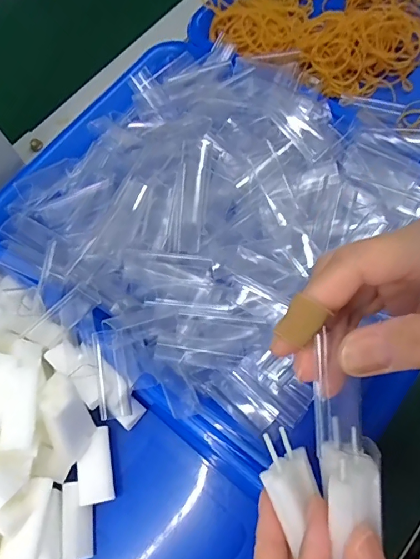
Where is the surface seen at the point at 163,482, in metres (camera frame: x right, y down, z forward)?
(-0.032, 0.138, 0.295)

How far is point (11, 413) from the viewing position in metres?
0.256

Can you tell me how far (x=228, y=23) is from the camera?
412mm

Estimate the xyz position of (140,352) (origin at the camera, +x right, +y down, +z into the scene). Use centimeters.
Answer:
(-4.4, 4.7, 28.5)

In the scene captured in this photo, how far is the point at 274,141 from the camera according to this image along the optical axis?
12.18 inches

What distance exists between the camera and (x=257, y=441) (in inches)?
10.73

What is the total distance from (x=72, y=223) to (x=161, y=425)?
0.515 ft

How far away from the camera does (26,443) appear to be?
0.250 metres

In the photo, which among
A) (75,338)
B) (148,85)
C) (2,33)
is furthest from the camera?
(2,33)

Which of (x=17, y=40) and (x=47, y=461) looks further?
(x=17, y=40)

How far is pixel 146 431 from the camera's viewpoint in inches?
11.83

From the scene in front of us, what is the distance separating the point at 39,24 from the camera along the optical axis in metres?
1.001

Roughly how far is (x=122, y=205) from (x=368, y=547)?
253 millimetres

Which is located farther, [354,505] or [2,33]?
[2,33]

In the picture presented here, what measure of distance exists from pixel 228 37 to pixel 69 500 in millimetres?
393

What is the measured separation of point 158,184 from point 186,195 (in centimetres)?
2.5

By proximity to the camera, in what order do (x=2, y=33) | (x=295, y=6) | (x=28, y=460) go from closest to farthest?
(x=28, y=460)
(x=295, y=6)
(x=2, y=33)

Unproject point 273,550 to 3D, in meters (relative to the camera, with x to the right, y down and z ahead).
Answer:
(0.030, 0.131, 0.207)

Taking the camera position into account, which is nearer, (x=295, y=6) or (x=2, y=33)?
(x=295, y=6)

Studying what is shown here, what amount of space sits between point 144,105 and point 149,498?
28.9cm

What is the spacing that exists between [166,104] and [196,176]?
88mm

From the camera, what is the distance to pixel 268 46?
394 millimetres

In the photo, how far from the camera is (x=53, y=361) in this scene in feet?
0.940
